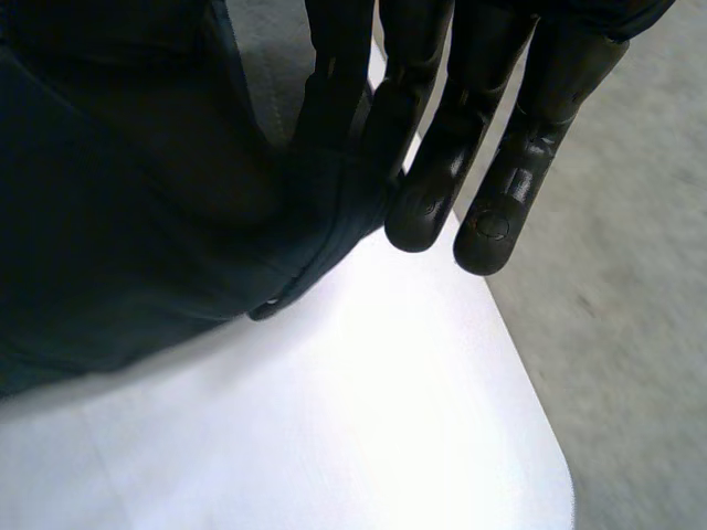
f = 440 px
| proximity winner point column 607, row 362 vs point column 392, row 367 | point column 392, row 367 |
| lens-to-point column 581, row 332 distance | 570 mm |
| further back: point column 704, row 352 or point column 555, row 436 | point column 555, row 436 |
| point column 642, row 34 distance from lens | 481 mm |
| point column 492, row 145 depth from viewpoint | 578 mm |
